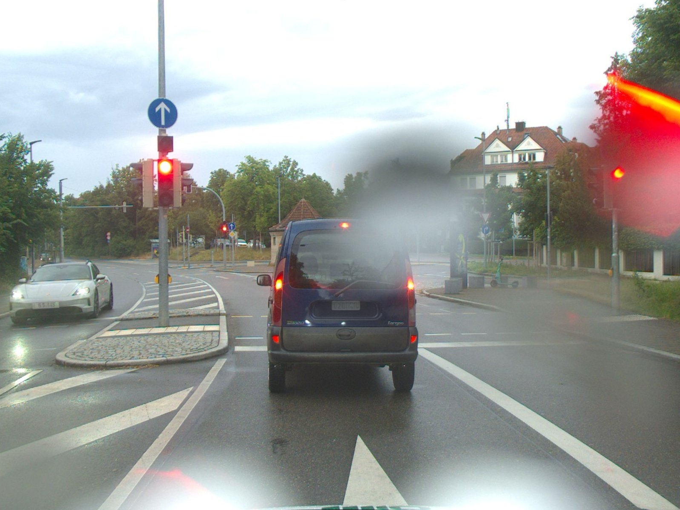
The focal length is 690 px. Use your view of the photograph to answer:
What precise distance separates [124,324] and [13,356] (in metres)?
3.76

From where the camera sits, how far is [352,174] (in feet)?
258

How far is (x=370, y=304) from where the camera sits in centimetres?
704

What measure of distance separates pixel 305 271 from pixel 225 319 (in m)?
8.08

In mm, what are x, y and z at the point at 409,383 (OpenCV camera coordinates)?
(748, 1316, 7377)

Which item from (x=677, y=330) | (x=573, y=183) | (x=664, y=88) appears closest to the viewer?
(x=677, y=330)

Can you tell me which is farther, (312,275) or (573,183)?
(573,183)

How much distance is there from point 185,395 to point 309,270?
186 cm

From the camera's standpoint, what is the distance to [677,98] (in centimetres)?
1653

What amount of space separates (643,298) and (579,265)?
28844mm

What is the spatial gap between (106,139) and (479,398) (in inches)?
367

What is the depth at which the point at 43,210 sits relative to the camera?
38716mm

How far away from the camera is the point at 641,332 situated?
11.9 metres

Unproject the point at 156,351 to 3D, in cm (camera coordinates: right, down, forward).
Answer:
(-265, 132, 989)

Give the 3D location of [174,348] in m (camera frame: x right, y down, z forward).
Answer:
(-2.44, 1.32, 10.14)

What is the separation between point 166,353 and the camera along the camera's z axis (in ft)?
31.8

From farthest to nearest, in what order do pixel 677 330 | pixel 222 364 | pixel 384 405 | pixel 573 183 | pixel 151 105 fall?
pixel 573 183 > pixel 151 105 > pixel 677 330 > pixel 222 364 > pixel 384 405

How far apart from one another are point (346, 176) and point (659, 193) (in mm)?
62051

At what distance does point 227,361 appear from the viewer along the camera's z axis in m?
9.47

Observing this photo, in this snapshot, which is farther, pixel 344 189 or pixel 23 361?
pixel 344 189

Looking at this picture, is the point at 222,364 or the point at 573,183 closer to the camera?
the point at 222,364

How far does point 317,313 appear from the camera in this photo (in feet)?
22.9

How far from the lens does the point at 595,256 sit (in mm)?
43210
